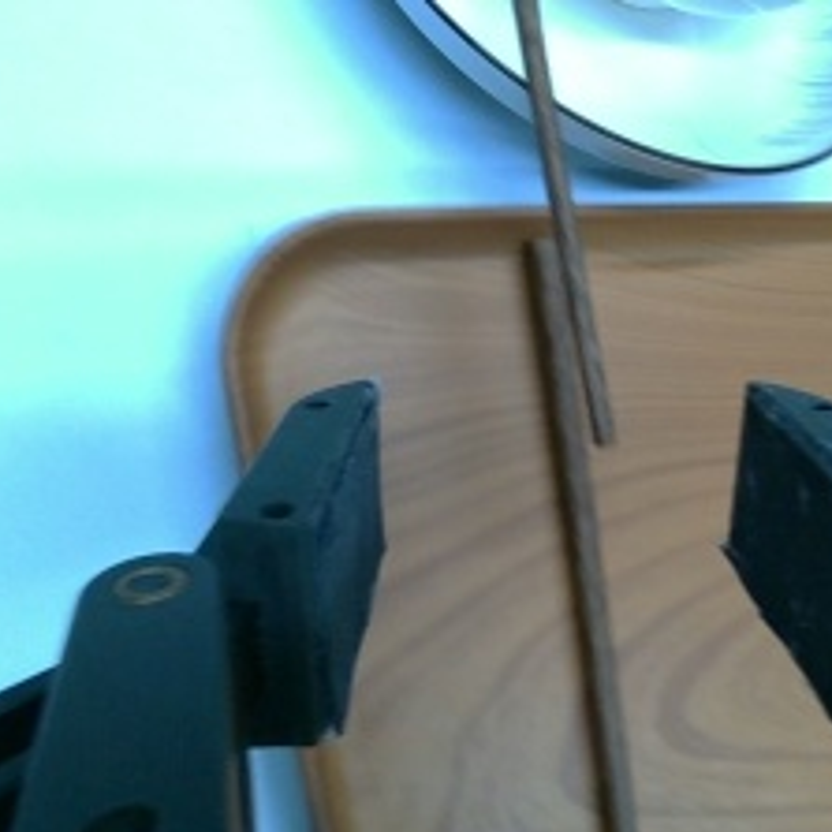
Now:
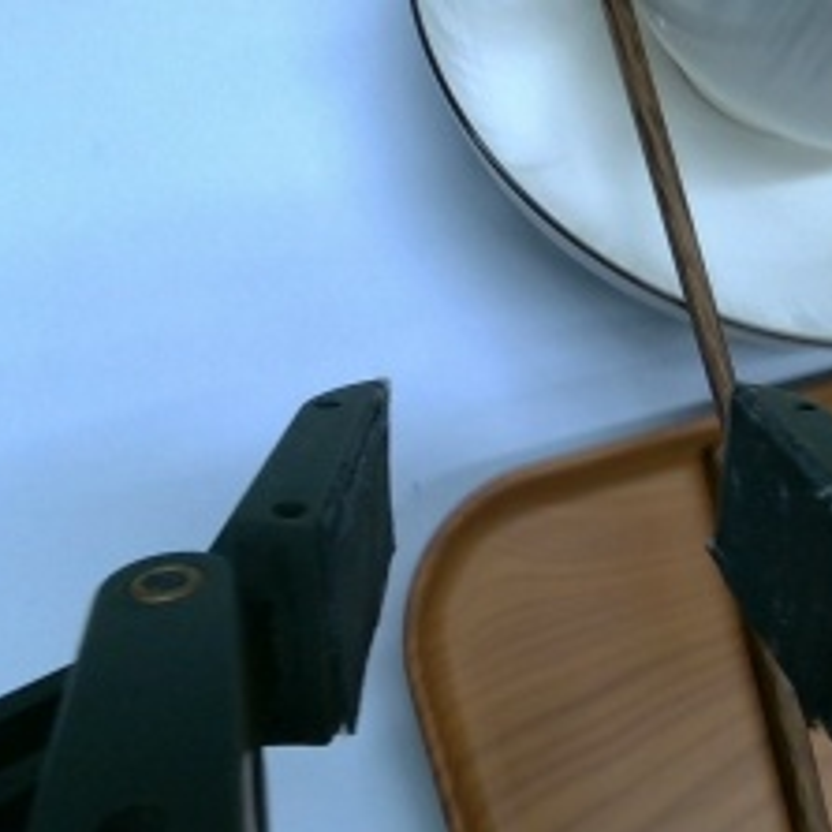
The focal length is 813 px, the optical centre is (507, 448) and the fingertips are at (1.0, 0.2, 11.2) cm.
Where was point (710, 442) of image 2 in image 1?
[532, 233]
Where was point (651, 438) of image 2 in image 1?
[472, 214]
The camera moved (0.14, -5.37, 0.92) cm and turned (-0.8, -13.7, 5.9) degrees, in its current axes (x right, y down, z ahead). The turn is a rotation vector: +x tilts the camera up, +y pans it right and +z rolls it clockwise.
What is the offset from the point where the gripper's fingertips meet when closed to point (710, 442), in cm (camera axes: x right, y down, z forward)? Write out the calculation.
Match in image 1: (532, 233)
Lens distortion: small
With the camera's turn undone = (532, 233) rotated by (0.8, 13.7, -5.9) degrees = (708, 202)
Shift in y = 202 - 442 = -240 px
Pixels from centre = 202 - 448 = -246 px
Depth = (focal length * move down - pixels from centre * move ahead) / shift = (813 * (-5.37) - (-246) * 0.92) / (-240) = (-4365.81 - (-226.32)) / (-240) = -4139.49 / (-240) = 17.2 cm
Right of the camera = (x - centre x) * depth / focal length = (710 - 507) * 17.2 / 813 = 4.3 cm
Down from the camera = (y - centre y) * depth / focal length = (442 - 448) * 17.2 / 813 = -0.1 cm
Offset = (right, down, depth) - fingertips = (4.3, -0.1, 17.2) - (1.0, 0.2, 11.2) = (3.3, -0.3, 6.0) cm
If I closed now, would that point be between the fingertips? no
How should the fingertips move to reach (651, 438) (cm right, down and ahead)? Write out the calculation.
Match in image 1: (472, 214)
Lens distortion: small
With the camera's turn undone = (472, 214) rotated by (0.8, 13.7, -5.9) degrees = (643, 193)
Shift in y = 193 - 438 = -245 px
Pixels from centre = 193 - 448 = -255 px
Depth = (focal length * move down - pixels from centre * move ahead) / shift = (813 * (-5.37) - (-255) * 0.92) / (-245) = (-4365.81 - (-234.6)) / (-245) = -4131.21 / (-245) = 16.9 cm
Right of the camera = (x - centre x) * depth / focal length = (651 - 507) * 16.9 / 813 = 3.0 cm
Down from the camera = (y - centre y) * depth / focal length = (438 - 448) * 16.9 / 813 = -0.2 cm
Offset = (right, down, depth) - fingertips = (3.0, -0.2, 16.9) - (1.0, 0.2, 11.2) = (2.0, -0.4, 5.7) cm
If I closed now, would that point be between the fingertips? no
